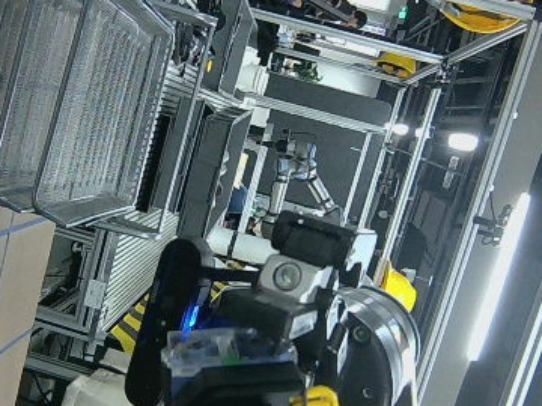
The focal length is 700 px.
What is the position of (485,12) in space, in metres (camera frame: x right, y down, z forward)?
(0.631, -0.563, 2.130)

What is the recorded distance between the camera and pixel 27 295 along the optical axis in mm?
1268

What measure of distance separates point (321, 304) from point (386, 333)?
0.073 m

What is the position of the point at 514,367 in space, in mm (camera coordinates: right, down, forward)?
(482, 329, 1425)

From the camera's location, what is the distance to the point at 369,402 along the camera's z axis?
12.97 inches

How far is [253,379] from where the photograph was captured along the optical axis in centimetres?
17.4

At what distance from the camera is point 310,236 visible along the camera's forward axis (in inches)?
9.99

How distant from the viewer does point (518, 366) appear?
142.0 cm

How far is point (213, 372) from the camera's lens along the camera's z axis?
17.8 centimetres

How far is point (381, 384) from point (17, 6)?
0.667 m

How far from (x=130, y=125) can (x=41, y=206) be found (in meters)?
0.298

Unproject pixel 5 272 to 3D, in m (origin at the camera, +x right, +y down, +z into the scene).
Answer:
(-0.439, 0.116, 1.120)

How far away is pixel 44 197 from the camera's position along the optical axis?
770 mm

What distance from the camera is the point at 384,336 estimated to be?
34.6cm

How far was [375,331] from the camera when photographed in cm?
34.2
